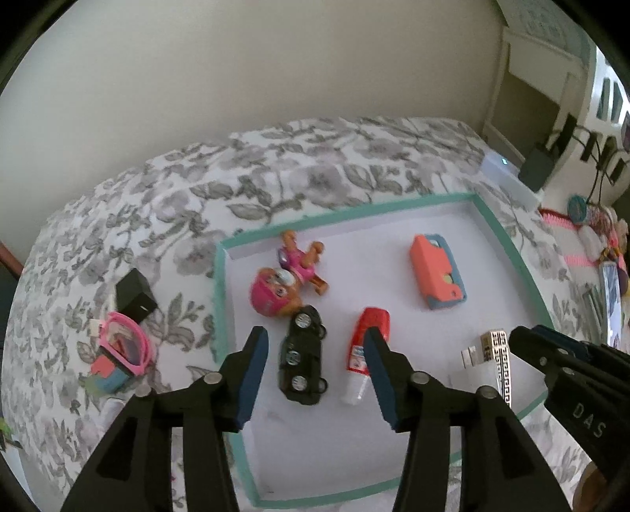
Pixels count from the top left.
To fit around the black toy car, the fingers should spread 1.2 in.
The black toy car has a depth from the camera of 6.2 in.
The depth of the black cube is 7.8 in.
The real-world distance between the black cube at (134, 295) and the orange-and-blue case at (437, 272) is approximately 11.5 in.
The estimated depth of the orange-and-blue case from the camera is 7.5 in.
